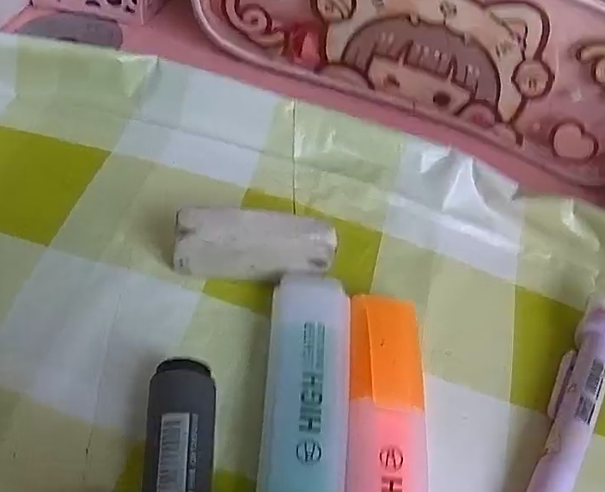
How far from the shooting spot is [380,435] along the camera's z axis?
17.0cm

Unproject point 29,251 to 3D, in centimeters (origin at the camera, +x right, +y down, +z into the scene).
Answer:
(-9.1, 0.0, 20.3)

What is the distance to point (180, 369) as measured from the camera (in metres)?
0.165

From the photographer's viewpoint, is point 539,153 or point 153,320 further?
point 539,153

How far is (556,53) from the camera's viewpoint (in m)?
0.249

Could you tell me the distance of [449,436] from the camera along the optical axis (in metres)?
0.189

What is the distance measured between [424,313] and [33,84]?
180mm

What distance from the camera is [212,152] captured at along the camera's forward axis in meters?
0.249

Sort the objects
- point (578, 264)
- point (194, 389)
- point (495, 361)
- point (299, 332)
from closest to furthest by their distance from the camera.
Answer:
point (194, 389) < point (299, 332) < point (495, 361) < point (578, 264)

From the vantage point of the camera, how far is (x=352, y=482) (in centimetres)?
15.9

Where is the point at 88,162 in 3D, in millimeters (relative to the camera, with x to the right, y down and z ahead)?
(-81, -34, 236)

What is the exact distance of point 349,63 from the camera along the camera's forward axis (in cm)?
27.5

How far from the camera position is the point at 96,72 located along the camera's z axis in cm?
24.9

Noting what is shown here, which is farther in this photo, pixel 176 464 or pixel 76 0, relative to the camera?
pixel 76 0

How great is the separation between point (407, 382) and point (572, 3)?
0.556ft

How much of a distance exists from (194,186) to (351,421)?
0.110m

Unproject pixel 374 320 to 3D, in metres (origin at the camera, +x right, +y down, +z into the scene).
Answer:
(0.022, 0.022, 0.195)

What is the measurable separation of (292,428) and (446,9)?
0.179 m

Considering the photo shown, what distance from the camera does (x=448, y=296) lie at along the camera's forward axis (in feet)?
0.743

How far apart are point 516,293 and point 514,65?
9.7 cm

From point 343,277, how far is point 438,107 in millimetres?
105

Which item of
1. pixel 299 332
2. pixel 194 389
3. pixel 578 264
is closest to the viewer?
pixel 194 389

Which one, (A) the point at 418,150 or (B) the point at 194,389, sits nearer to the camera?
(B) the point at 194,389
